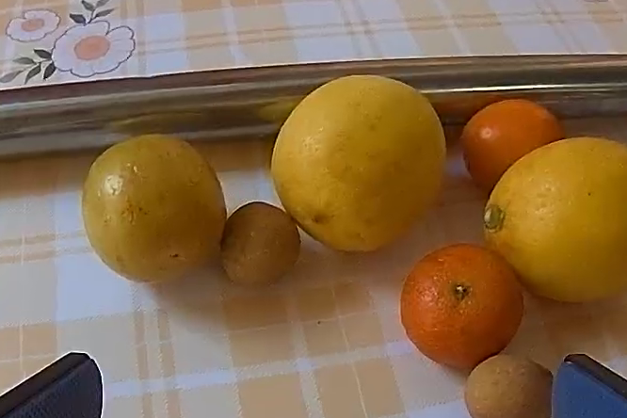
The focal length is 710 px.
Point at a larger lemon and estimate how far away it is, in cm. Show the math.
Pixel: (358, 162)
Opposite edges: (292, 217), (431, 104)
Apparent size = √((431 − 292)² + (217 − 104)²) = 179 px
Actual size ≈ 5.8 cm
Distance = focal length × actual size ÷ apparent size = 710 × 5.8 ÷ 179 = 23.0 cm
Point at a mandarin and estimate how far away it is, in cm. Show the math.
Pixel: (461, 308)
Opposite edges: (408, 336), (514, 272)
Apparent size = √((514 − 408)² + (336 − 272)²) = 124 px
Actual size ≈ 3.8 cm
Distance = focal length × actual size ÷ apparent size = 710 × 3.8 ÷ 124 = 21.8 cm
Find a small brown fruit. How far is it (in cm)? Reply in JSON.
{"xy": [508, 393], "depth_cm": 19.1}
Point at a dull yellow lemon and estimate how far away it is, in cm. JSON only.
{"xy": [151, 209], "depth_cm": 20.3}
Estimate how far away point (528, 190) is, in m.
0.210
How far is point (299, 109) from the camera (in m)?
0.223
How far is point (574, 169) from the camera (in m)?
0.208
